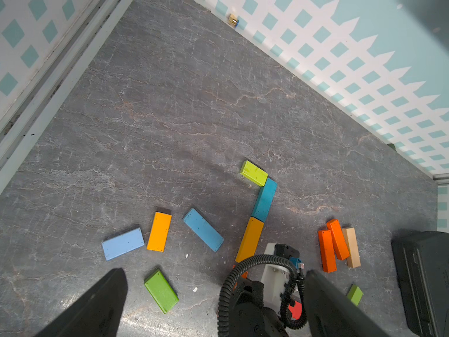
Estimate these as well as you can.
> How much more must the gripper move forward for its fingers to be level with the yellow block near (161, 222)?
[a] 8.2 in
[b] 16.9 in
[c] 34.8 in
a
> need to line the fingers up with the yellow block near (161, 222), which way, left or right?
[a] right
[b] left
b
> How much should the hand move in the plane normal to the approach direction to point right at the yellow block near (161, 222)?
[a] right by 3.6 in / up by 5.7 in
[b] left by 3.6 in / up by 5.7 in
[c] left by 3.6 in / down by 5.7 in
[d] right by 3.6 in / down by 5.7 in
c
